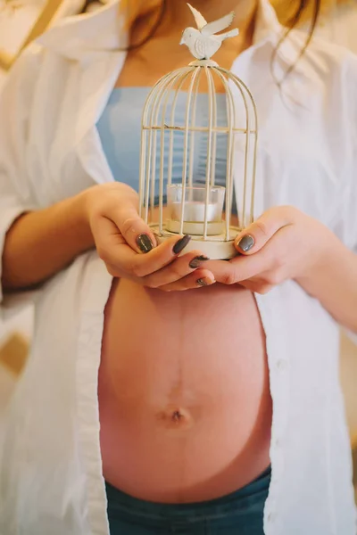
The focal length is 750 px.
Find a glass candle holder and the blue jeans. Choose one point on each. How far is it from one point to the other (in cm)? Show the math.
Glass candle holder: pixel (195, 209), depth ~ 64.9 cm
Blue jeans: pixel (190, 514), depth ~ 74.4 cm
Difference in the image plane ~ 29.7 cm
Depth difference = 74.4 - 64.9 = 9.5 cm
Straight-line distance = sqrt(difference in the image plane**2 + depth difference**2) = sqrt(29.7**2 + 9.5**2) = 31.2 cm
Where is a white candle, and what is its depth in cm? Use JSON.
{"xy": [196, 211], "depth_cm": 64.9}
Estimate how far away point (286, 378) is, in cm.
72.8
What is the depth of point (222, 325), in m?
0.711
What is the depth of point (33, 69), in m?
0.810
